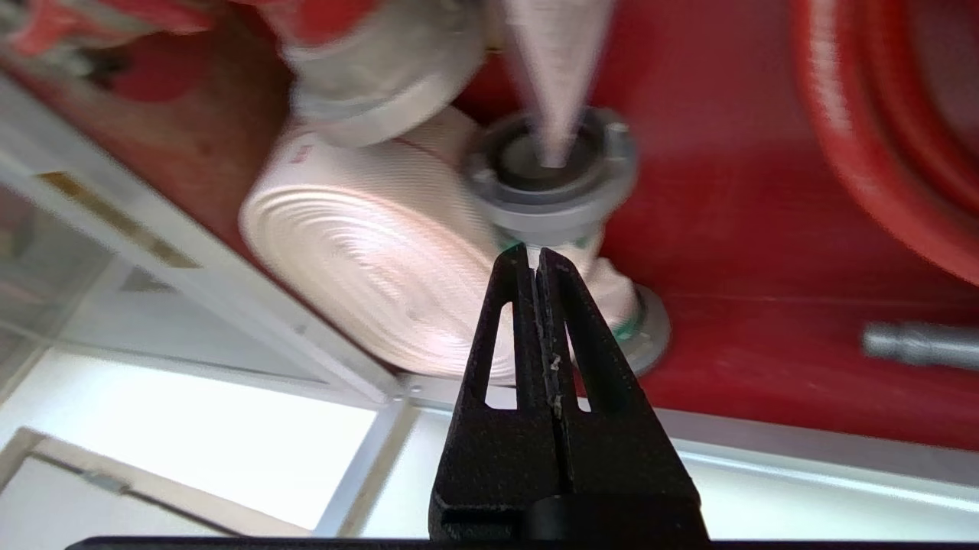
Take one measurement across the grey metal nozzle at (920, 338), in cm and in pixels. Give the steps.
Physical span ≈ 3.1 cm
Endpoints: (919, 365), (922, 322)
Span in pixels = √((922 − 919)² + (365 − 322)²) = 43 px
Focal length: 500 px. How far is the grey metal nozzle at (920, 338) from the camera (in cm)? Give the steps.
Depth = focal length × physical span ÷ span in pixels = 500 × 3.1 ÷ 43 = 36.0 cm
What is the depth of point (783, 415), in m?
0.43
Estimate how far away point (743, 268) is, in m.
0.45
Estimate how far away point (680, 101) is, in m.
0.32
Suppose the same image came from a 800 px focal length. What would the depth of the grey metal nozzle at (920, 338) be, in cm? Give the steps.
Depth = focal length × physical span ÷ span in pixels = 800 × 3.1 ÷ 43 = 57.7 cm
